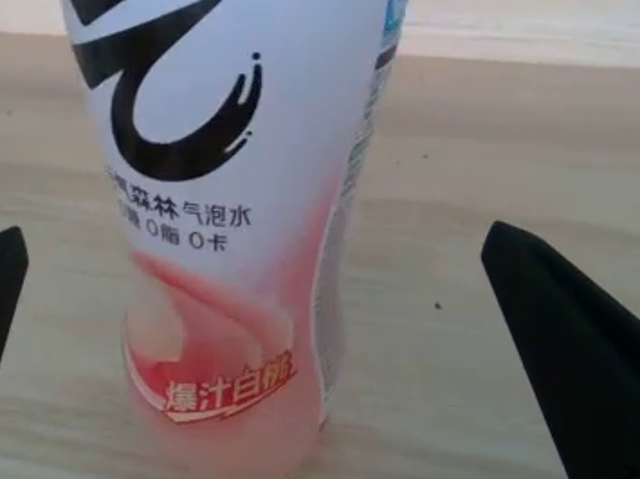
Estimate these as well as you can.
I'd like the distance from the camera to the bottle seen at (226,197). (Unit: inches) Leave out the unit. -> 4.2
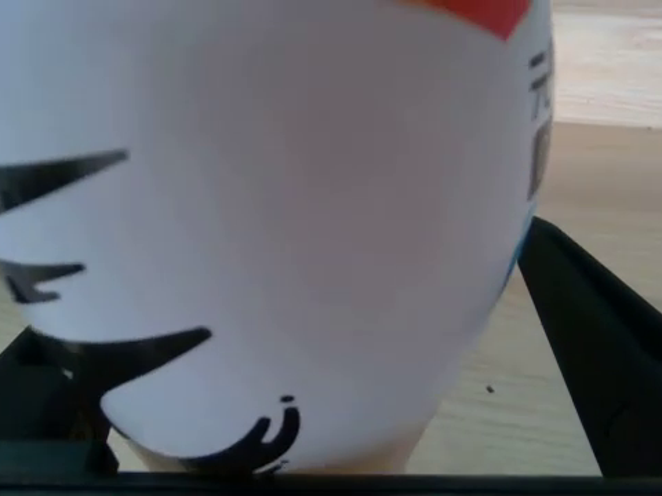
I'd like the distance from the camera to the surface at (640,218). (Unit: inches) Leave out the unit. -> 11.8
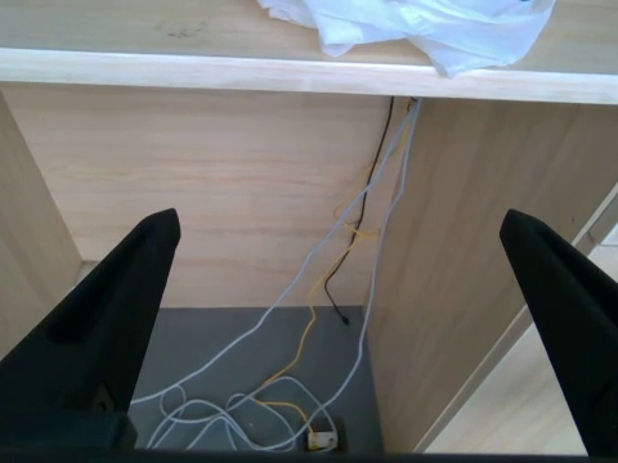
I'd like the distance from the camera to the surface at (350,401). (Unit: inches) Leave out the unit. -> 41.9
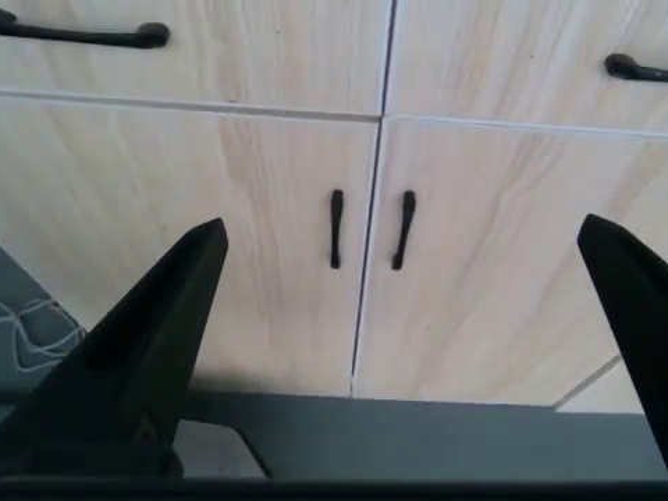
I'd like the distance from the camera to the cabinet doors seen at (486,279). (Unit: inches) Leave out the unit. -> 25.7
